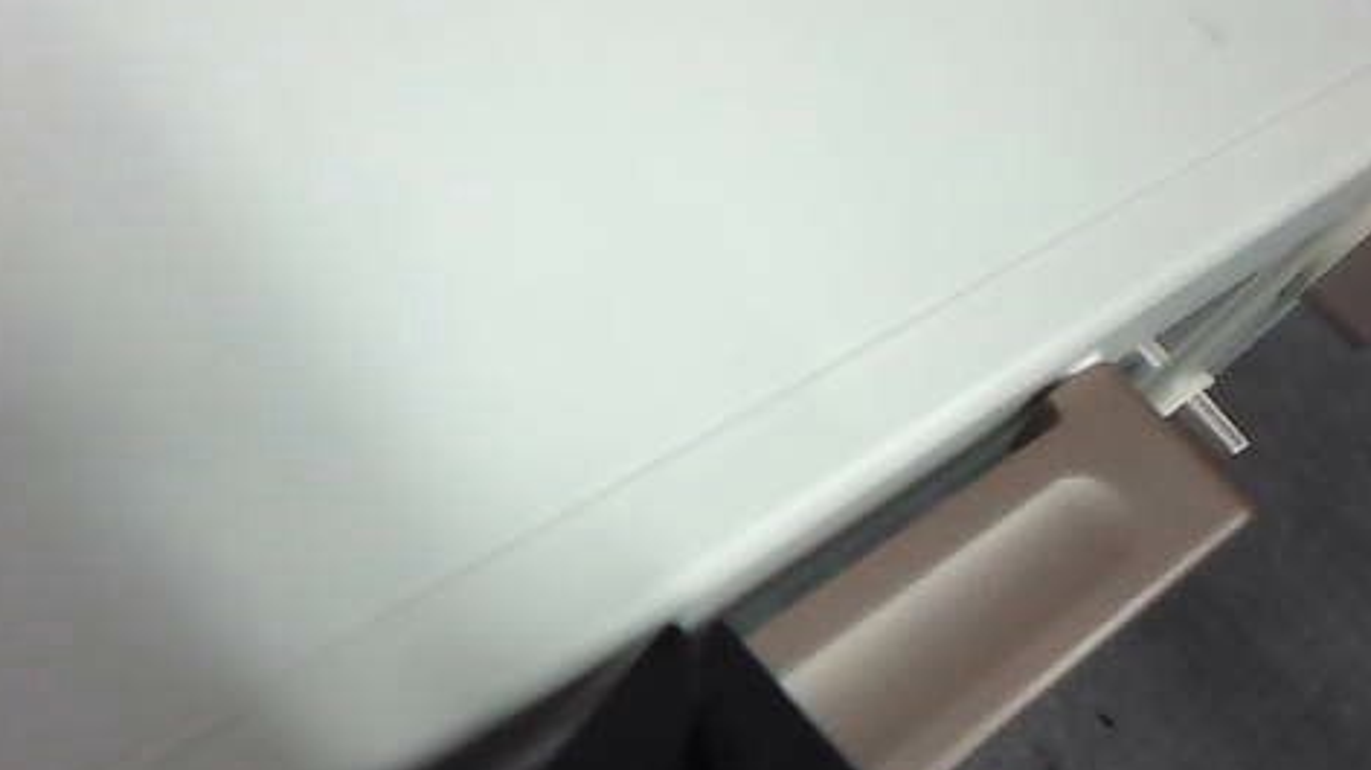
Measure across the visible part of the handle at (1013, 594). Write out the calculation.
True size ≈ 2.2 cm
Edge pixels: (938, 505), (1073, 665)
Size in the image = √((1073 − 938)² + (665 − 505)²) = 209 px
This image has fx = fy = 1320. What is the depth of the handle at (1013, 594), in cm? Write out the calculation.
Distance = focal length × true size ÷ size in the image = 1320 × 2.2 ÷ 209 = 13.9 cm
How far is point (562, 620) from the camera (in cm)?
11.7
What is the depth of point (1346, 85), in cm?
18.9
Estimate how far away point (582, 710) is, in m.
0.123
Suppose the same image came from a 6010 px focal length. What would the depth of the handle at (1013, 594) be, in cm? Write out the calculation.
Distance = focal length × true size ÷ size in the image = 6010 × 2.2 ÷ 209 = 63.3 cm
